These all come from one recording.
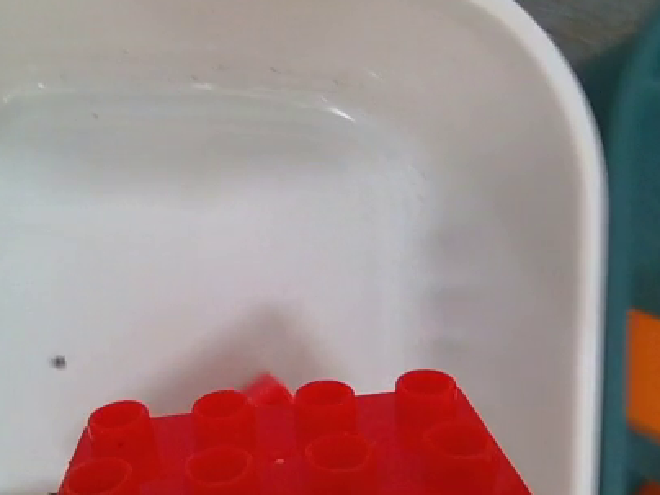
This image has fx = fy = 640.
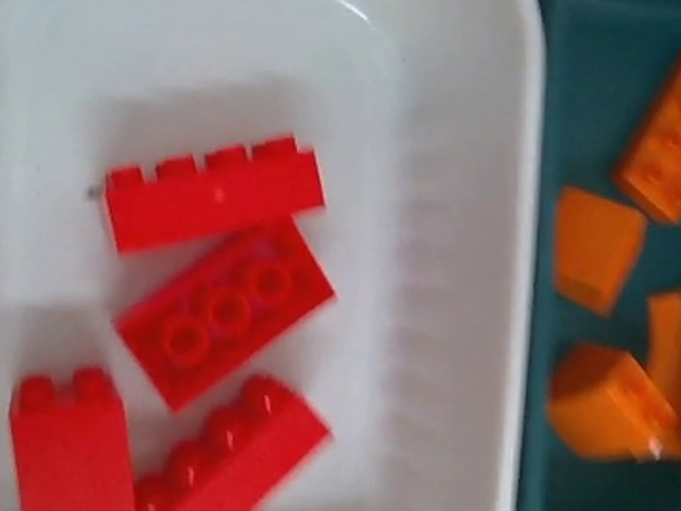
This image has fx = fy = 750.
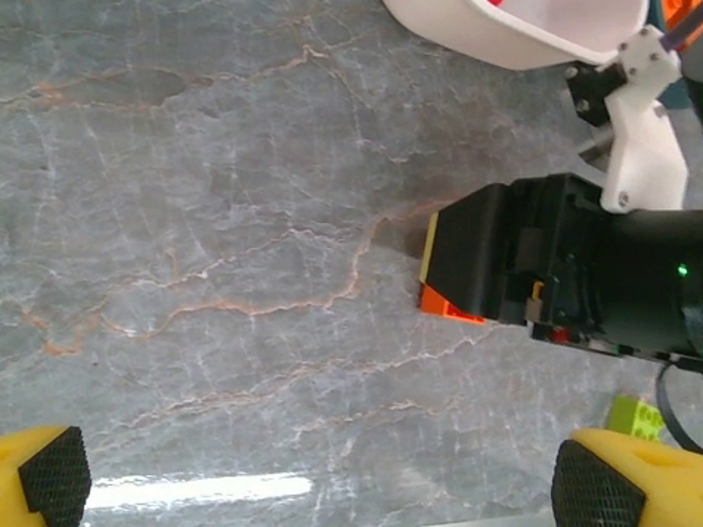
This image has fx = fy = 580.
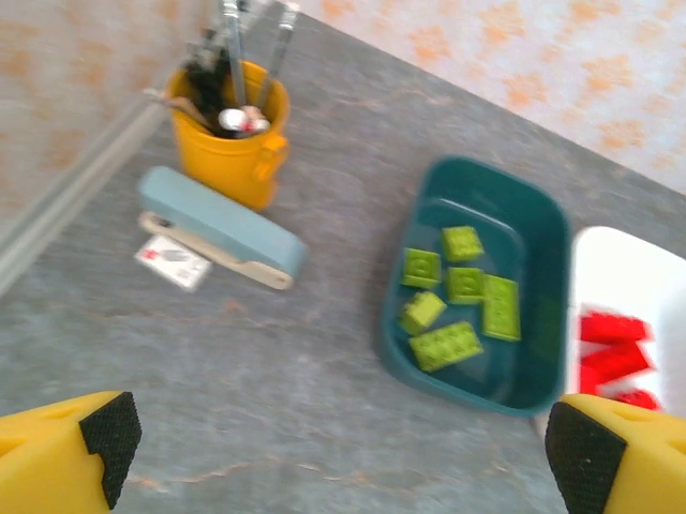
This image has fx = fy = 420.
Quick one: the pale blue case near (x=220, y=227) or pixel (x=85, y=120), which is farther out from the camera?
My answer is pixel (x=85, y=120).

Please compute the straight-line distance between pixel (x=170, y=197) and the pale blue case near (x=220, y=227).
It's about 4.7 cm.

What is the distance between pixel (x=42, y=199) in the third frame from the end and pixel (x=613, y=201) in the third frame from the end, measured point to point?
~19.8 cm

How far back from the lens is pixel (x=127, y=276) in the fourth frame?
It's roughly 37.3 cm from the lens.

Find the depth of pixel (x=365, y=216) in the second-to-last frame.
About 30.7 cm from the camera.

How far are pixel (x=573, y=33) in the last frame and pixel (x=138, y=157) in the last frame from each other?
approx 51.0 cm

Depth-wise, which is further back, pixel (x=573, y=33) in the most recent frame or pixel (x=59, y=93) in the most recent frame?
Pixel (x=573, y=33) in the most recent frame, by depth.

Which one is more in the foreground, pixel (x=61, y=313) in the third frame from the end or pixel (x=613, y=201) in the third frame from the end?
Pixel (x=61, y=313) in the third frame from the end is closer.

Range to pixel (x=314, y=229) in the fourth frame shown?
Roughly 43.6 cm from the viewpoint.

